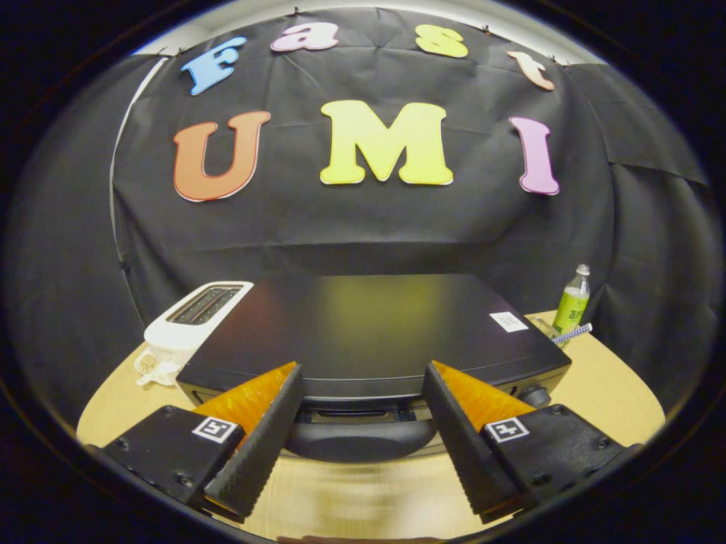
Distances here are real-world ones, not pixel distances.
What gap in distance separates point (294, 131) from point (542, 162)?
28.64 inches

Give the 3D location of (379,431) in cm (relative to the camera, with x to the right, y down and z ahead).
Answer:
(0.9, 10.3, 11.2)

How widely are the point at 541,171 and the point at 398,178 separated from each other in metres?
0.45

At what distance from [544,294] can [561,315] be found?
1.141ft

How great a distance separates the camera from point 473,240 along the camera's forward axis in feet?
1.97

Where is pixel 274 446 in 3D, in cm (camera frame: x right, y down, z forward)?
(-3.9, 8.5, 7.5)

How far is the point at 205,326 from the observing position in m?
0.26

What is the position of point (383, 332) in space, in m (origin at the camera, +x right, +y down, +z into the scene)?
(0.018, 0.058, 0.204)

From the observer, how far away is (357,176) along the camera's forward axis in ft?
1.89

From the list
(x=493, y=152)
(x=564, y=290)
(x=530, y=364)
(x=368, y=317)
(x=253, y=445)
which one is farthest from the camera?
(x=493, y=152)

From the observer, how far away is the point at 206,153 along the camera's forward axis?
52.6cm

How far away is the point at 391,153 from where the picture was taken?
0.57 meters

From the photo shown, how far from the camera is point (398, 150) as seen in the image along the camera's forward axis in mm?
566

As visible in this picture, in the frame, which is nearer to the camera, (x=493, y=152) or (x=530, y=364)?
(x=530, y=364)

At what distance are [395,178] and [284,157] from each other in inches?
11.58

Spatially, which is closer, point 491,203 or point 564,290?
point 564,290

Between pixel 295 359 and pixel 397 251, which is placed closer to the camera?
pixel 295 359

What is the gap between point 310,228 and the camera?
59.3 centimetres

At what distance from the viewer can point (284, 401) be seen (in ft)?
0.33

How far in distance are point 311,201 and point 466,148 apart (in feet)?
1.49

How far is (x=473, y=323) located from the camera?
0.694ft

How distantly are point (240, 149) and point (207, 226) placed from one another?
25.7 cm

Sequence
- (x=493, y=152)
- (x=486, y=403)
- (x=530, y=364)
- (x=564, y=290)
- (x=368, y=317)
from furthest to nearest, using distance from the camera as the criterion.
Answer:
(x=493, y=152), (x=564, y=290), (x=368, y=317), (x=530, y=364), (x=486, y=403)
